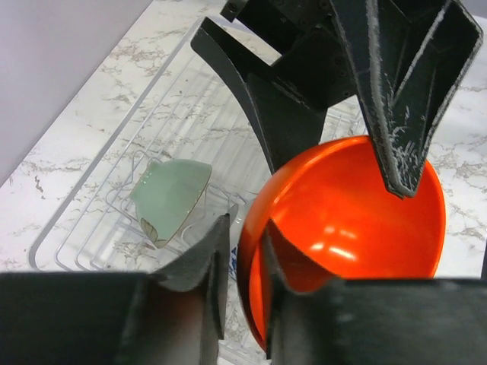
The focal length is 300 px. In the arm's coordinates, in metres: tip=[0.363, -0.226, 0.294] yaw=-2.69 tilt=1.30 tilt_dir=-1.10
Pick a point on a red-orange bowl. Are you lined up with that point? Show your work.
Red-orange bowl: at (329, 201)
Spot straight below the gripper: (262, 280)
Error right in the image ≈ 0.046 m
Error up in the image ≈ 0.015 m
Image right, in the arm's axes = (cos(yaw), sin(yaw)) = (cos(-2.69), sin(-2.69)) = (-0.900, -0.436)
Image up, in the arm's axes = (-sin(yaw), cos(yaw)) = (0.436, -0.900)
Move = error right × image right + error up × image up = 0.046 × (-0.900, -0.436) + 0.015 × (0.436, -0.900) = (-0.035, -0.034) m
Goal = tip + move = (0.363, -0.226) + (-0.035, -0.034) = (0.328, -0.260) m
Length of the move = √((-0.035)² + (-0.034)²) = 0.049 m
Lined up (within 0.02 m)? 0.049 ≥ 0.02, so no
